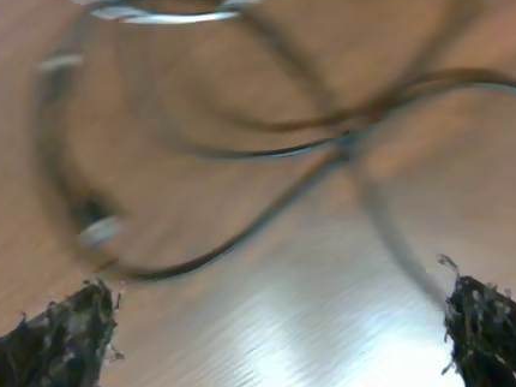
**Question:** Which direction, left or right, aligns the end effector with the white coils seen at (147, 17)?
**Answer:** left

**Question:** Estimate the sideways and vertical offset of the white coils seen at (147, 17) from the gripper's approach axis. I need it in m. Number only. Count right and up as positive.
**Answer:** (-0.074, 0.063)

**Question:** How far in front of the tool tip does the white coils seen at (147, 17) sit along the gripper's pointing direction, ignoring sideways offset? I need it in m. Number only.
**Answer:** 0.180

